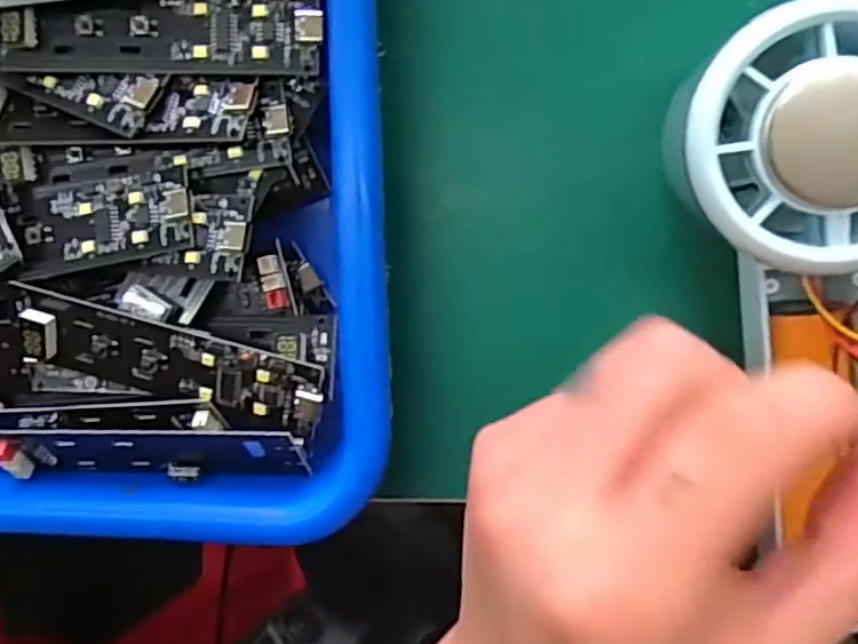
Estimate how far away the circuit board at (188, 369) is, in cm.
20.4
